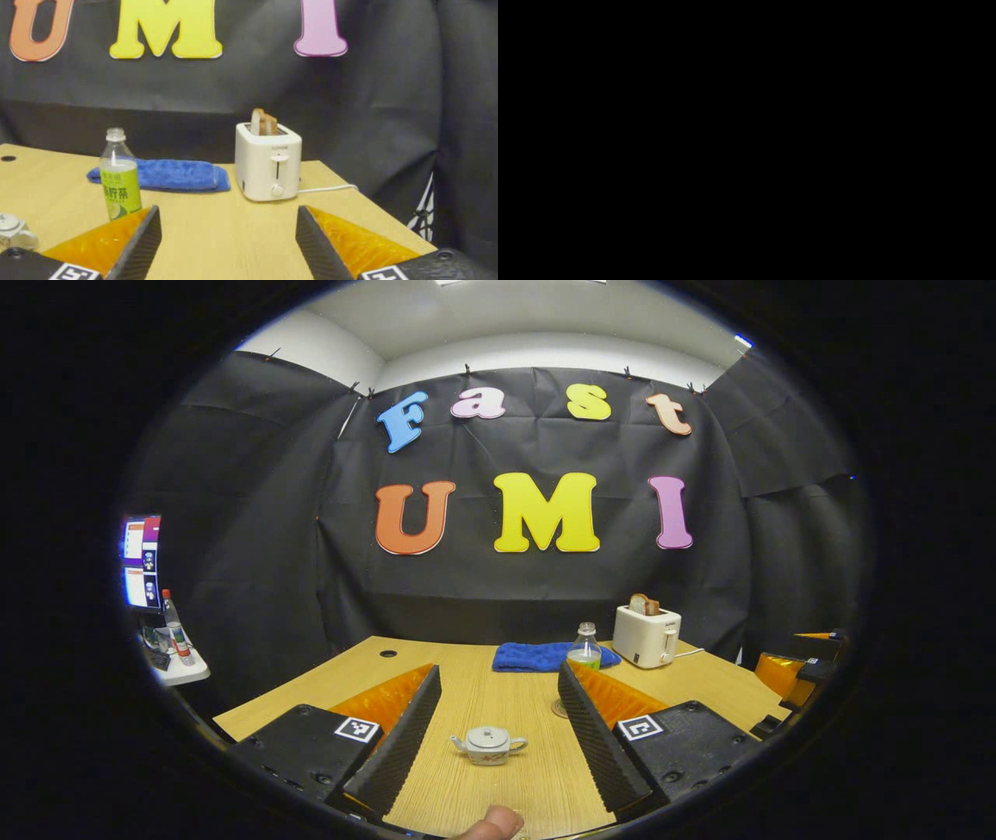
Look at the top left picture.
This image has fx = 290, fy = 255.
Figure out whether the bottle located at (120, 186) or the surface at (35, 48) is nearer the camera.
bottle located at (120, 186)

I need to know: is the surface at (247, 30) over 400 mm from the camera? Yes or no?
yes

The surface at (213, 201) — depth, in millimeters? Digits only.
617

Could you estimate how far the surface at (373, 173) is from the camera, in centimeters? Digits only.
79.1

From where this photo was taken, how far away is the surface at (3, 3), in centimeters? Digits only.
71.7

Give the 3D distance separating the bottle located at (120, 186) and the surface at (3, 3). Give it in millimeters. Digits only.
1170

